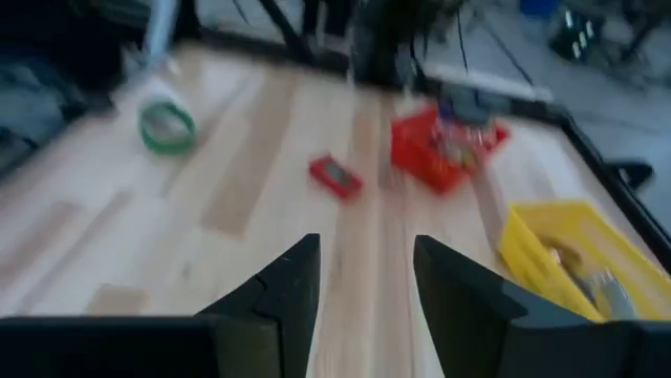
Question: Approach-axis distance from fingertips to the red block, please.
A. 28.9 centimetres
B. 18.6 centimetres
C. 44.9 centimetres
D. 69.7 centimetres
Answer: A

Question: How far left or right should I steer the arm to line up with the red block? (Unit: cm)
Answer: Left 1.1 centimetres.

